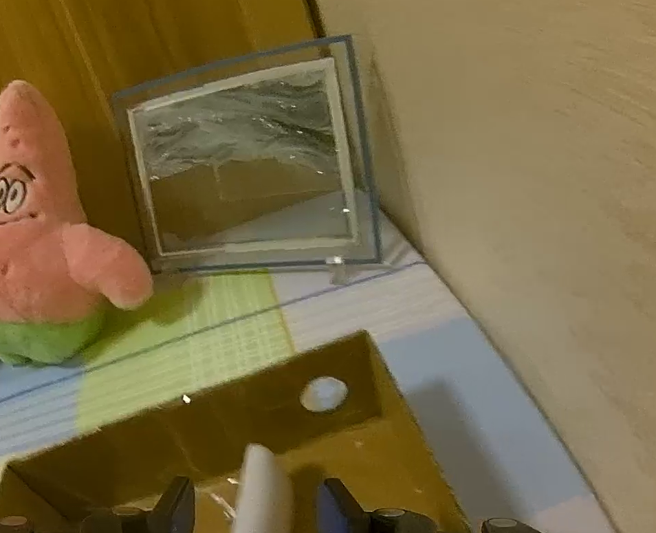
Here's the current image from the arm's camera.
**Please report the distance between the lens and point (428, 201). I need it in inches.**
14.4in

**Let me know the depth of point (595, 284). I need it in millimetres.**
191mm

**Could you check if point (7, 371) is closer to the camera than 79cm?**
Yes

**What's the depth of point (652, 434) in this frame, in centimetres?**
16.7cm

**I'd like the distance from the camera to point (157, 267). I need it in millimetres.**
448mm

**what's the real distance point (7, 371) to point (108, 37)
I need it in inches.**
12.8in

